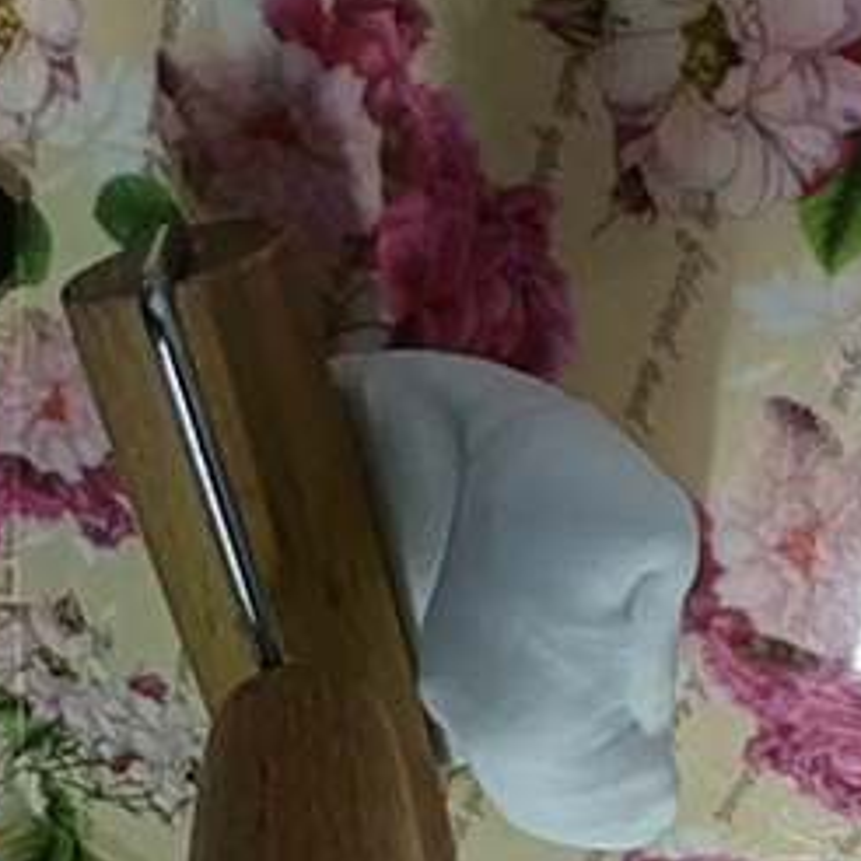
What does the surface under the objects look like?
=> It is a cream-coloured surface printed with pink flowers, green leaves and handwriting-style words.
How wide must the gripper open to fit around the dough at (519,603) (meters)?
=> 0.036 m.
Give an estimate of the overall length of the dough at (519,603). Give it in meters.
=> 0.066 m.
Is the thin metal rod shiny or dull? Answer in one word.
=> Shiny
How far does the dough at (519,603) lie from the point of view of this shot (meters)?
=> 0.139 m.
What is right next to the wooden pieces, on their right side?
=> A soft-looking white lump
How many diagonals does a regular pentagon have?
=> A regular pentagon has five diagonals.
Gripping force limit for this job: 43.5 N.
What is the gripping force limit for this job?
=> 43.5 N
